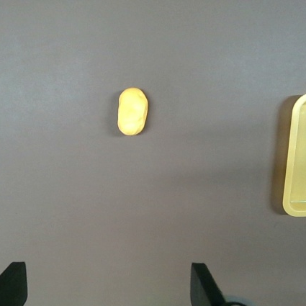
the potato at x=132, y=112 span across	6 centimeters
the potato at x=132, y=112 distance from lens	54 centimeters
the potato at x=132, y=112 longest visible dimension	9 centimeters
